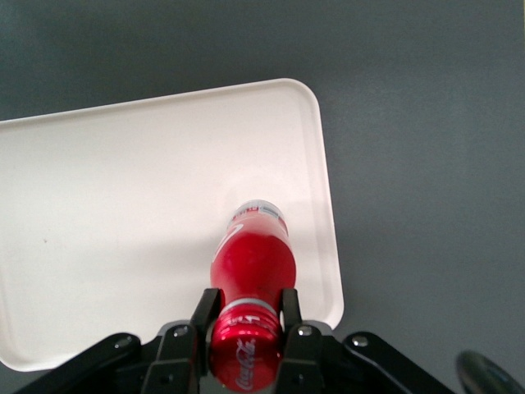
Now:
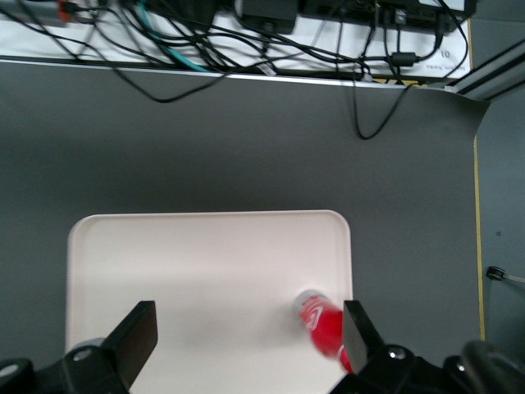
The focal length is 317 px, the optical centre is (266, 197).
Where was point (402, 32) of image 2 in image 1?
out of view
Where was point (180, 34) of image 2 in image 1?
out of view
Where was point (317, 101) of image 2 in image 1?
out of view
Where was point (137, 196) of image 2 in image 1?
[27, 95]
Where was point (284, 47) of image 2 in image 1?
out of view
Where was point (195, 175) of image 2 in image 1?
[97, 55]
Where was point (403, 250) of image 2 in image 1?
[406, 127]
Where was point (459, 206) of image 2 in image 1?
[497, 49]
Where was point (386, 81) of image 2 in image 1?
out of view
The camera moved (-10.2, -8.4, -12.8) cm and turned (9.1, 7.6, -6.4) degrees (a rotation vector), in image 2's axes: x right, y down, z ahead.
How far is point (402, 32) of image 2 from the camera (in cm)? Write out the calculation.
Same point in image 1: out of view, so can't triangulate
Depth ≈ 50.4 cm
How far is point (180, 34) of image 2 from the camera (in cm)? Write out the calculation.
Same point in image 1: out of view, so can't triangulate
Depth ≈ 46.0 cm
